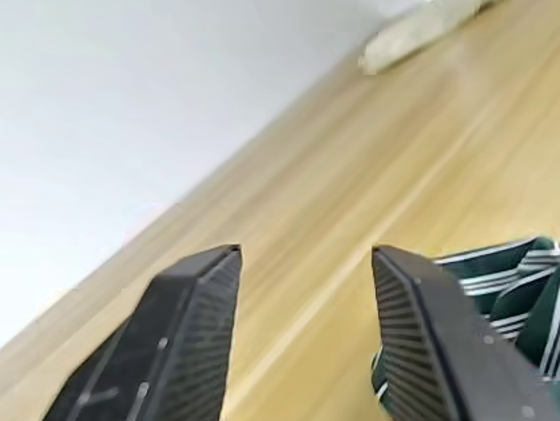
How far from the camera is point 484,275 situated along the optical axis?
8.67 inches

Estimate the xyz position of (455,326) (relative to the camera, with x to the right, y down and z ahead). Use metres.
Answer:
(0.028, 0.019, 0.064)

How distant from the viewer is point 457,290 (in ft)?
0.236

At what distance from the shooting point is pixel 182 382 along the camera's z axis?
2.52 inches

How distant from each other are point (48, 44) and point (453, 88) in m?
0.543

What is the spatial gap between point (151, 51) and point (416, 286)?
0.673 metres

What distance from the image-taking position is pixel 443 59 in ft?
1.738

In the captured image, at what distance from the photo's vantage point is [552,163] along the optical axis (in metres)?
0.272

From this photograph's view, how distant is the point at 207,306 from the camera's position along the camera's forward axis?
3.02 inches

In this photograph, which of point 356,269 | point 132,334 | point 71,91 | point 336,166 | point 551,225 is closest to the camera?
point 132,334

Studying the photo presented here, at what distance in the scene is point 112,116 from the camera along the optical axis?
2.080ft

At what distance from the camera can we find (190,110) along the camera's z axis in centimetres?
69.3

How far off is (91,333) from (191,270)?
47.6 centimetres

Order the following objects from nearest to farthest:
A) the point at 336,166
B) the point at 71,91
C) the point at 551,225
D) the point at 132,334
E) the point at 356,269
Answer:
the point at 132,334 → the point at 551,225 → the point at 356,269 → the point at 336,166 → the point at 71,91

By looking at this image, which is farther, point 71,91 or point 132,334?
point 71,91

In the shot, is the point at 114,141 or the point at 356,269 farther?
the point at 114,141

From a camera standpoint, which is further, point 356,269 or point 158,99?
point 158,99

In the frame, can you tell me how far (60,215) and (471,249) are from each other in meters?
0.580

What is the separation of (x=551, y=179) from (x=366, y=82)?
0.432 m

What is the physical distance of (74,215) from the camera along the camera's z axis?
632mm

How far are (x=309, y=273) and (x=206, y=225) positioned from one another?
0.262m

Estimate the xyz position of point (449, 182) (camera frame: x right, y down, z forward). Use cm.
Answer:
(13.8, -2.3, 32.2)

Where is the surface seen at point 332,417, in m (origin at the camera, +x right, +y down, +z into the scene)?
(0.029, 0.113, 0.220)
